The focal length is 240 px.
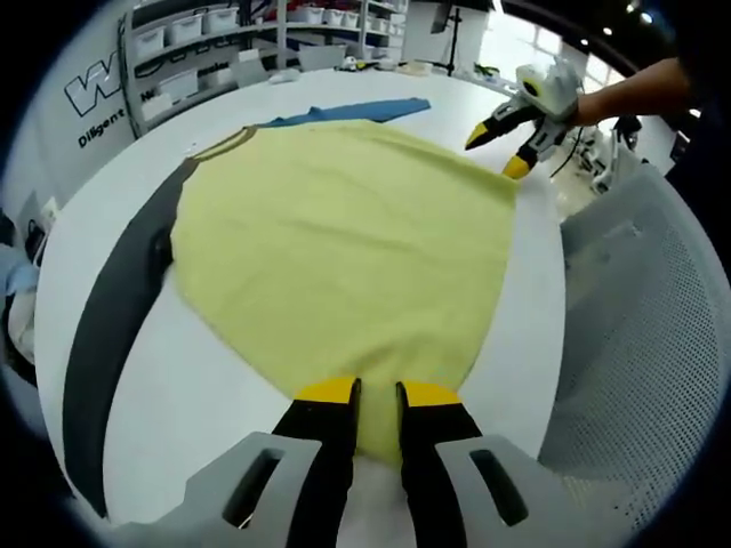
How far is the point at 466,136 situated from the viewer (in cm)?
36.8

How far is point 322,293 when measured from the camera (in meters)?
0.154

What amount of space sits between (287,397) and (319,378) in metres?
0.021

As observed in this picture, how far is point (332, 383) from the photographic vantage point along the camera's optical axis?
4.14 inches

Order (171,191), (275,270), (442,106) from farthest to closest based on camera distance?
(442,106)
(171,191)
(275,270)

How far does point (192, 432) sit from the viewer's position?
8.9 cm

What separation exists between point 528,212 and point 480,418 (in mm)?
232

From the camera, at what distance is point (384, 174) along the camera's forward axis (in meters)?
0.247

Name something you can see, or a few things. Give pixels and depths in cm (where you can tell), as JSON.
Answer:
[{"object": "dark grey sleeve", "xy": [114, 331]}, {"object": "yellow garment", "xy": [342, 251], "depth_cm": 17.6}, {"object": "blue sleeve", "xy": [360, 111], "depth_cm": 40.1}, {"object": "white table", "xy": [206, 388], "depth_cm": 10.8}]

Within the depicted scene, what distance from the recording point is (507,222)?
0.217m

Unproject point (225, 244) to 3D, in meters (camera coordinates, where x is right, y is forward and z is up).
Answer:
(-0.119, 0.173, 0.023)

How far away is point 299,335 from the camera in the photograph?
13.6 centimetres

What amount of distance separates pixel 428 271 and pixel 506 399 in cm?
10.4

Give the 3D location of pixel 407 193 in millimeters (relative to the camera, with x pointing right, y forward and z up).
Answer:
(36, 227, 78)

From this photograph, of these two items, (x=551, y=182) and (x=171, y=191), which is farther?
(x=551, y=182)

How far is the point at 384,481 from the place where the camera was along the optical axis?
8.9 centimetres

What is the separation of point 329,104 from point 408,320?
511mm

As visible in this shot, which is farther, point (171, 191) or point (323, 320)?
point (171, 191)
